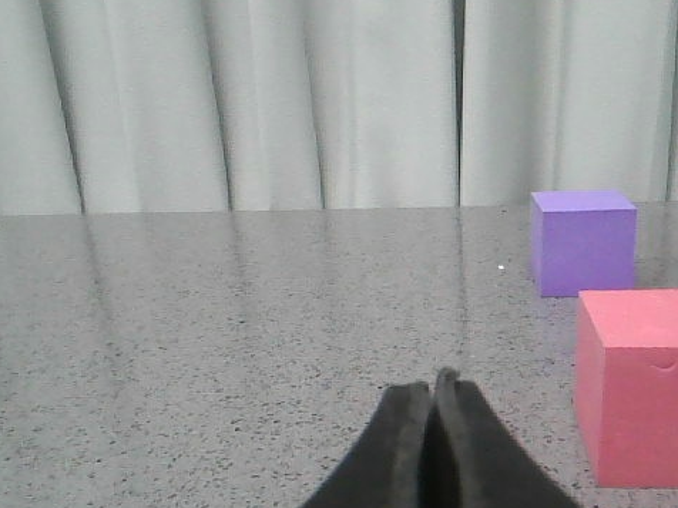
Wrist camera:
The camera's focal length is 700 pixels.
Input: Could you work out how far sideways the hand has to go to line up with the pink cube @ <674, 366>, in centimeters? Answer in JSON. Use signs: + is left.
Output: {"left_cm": -9.2}
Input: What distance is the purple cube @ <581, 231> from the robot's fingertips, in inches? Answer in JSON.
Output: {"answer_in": 14.0}
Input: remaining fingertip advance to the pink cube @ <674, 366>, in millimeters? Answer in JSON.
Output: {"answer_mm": 131}
